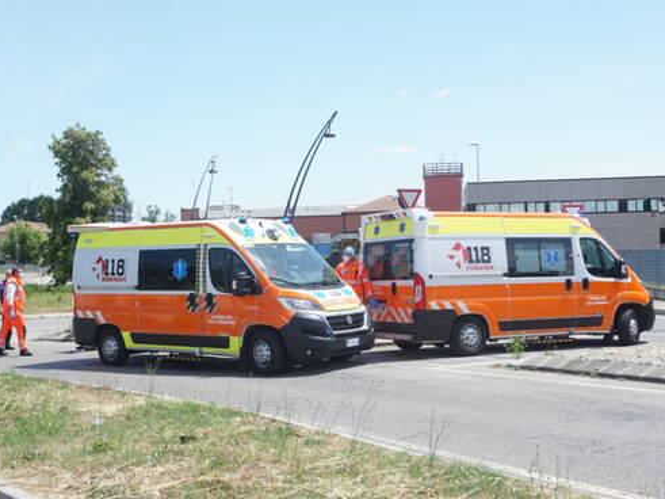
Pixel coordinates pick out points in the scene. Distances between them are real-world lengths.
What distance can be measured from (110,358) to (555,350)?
7959 mm

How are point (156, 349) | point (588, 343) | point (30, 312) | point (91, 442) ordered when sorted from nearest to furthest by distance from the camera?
point (91, 442) < point (156, 349) < point (588, 343) < point (30, 312)

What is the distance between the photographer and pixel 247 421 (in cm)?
737

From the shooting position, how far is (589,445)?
7.03m

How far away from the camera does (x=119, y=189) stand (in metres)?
56.8

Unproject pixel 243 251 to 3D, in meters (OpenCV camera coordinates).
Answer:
(-1.38, 0.03, 12.16)

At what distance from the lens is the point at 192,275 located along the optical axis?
41.5ft

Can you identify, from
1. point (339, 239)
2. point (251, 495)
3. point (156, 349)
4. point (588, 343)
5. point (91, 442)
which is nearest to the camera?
point (251, 495)

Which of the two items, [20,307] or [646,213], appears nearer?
[20,307]

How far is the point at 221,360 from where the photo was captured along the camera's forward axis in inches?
566

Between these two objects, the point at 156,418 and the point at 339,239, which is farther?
the point at 339,239

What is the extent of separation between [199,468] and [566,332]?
10331 mm

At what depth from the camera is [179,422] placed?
7231mm

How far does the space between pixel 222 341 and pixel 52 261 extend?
4478 cm

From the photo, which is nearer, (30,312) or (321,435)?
(321,435)

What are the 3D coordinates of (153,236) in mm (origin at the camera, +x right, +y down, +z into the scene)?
(-3025, -218, 13270)

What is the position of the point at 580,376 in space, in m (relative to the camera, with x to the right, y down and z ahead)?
(3.40, 1.74, 11.09)

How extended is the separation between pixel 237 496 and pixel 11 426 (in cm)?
329

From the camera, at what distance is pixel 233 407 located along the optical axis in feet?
27.9

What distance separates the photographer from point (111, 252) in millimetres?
13709

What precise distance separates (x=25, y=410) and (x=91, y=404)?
726 millimetres

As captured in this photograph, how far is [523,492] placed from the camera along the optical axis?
5096 millimetres

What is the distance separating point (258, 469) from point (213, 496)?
59cm
